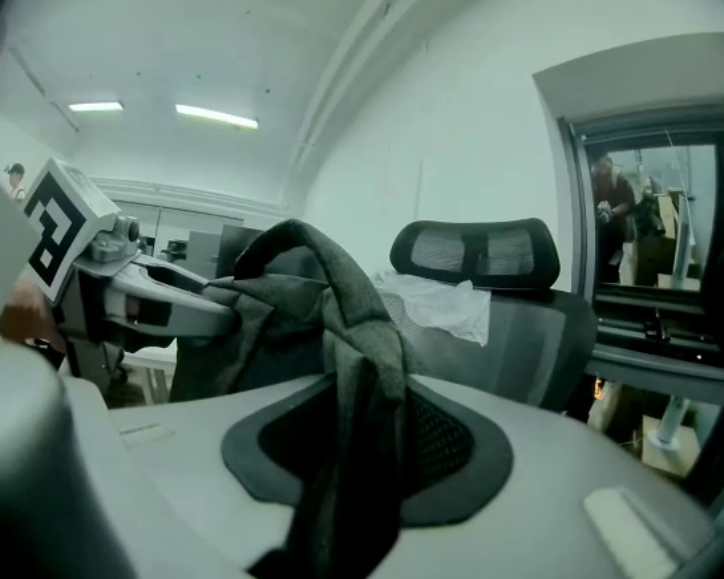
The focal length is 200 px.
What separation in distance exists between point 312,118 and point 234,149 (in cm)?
189.4

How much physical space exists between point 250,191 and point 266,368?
14.813 feet

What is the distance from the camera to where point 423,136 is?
34.82 inches

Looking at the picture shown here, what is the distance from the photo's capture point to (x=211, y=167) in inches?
116.22

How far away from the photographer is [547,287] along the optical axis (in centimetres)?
30.4

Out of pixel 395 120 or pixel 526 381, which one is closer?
pixel 526 381

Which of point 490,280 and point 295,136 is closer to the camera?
point 490,280

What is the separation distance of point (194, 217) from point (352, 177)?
3854mm

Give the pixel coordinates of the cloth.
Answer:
[347,395]

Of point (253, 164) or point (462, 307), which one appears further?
point (253, 164)

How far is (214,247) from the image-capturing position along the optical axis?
1229mm

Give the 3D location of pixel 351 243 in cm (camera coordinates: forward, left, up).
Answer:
(153.7, 8.5, 35.7)

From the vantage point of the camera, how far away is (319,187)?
2.838 metres

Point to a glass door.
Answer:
(662,248)

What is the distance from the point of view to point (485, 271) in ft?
1.348

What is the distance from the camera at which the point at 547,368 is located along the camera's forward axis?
30.4cm

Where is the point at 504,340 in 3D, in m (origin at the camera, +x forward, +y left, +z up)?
(0.383, -0.313, -0.118)

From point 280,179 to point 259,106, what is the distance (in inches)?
57.64

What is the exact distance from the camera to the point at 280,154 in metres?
3.333
